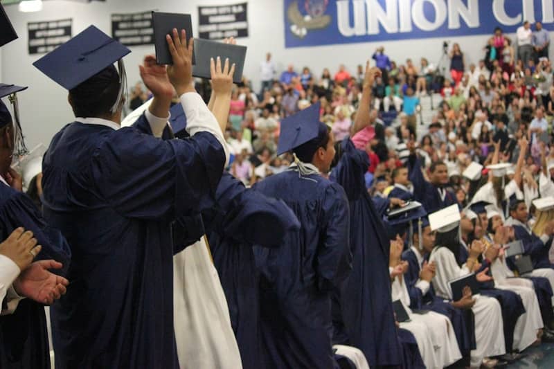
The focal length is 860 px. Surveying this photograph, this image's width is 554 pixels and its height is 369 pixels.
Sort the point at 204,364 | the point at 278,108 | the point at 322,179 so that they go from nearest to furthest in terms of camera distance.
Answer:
the point at 204,364, the point at 322,179, the point at 278,108

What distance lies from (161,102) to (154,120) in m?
0.12

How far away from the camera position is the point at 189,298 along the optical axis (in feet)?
12.0

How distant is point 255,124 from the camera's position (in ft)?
79.6

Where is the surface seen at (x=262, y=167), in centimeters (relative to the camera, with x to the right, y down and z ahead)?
(-33, -39, 1998)

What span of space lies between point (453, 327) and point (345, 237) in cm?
341

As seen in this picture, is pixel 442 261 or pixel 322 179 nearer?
pixel 322 179

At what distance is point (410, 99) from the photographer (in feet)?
83.2

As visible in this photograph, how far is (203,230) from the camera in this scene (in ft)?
11.7

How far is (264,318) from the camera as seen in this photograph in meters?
5.17

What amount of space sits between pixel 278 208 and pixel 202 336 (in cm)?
100

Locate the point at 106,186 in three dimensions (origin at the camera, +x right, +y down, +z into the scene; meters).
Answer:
(-0.59, 0.01, 2.99)

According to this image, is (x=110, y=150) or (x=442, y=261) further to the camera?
(x=442, y=261)

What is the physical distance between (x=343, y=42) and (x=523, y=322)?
19572mm

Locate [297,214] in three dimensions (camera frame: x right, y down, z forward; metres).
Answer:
(0.12, 0.18, 5.23)

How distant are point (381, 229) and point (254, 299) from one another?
1964 mm

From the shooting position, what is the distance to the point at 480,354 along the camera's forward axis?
8648 mm

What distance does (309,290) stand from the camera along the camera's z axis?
512 cm

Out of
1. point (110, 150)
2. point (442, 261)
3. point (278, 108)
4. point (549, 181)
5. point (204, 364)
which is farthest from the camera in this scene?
point (278, 108)

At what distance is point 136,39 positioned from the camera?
29406 mm

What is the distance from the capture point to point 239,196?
443cm

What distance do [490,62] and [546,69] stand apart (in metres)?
1.68

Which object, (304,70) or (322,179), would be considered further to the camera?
(304,70)
